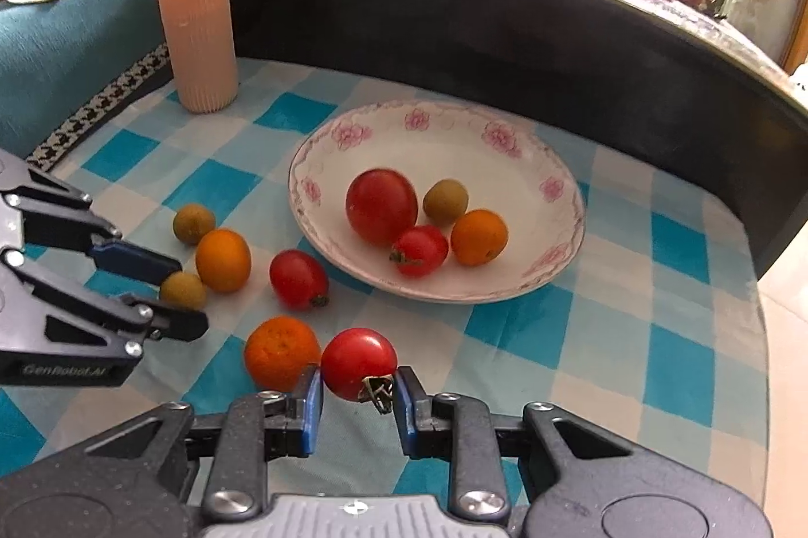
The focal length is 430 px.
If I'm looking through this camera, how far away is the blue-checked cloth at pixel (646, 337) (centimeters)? 21.5 cm
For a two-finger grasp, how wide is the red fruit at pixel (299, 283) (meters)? 0.030 m
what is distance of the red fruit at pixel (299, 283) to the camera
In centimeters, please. 21.8 cm
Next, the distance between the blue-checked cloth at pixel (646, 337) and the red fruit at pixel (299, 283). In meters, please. 0.209 m
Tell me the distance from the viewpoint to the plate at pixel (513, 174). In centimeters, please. 28.5 cm
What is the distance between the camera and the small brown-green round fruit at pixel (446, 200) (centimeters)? 24.8 cm
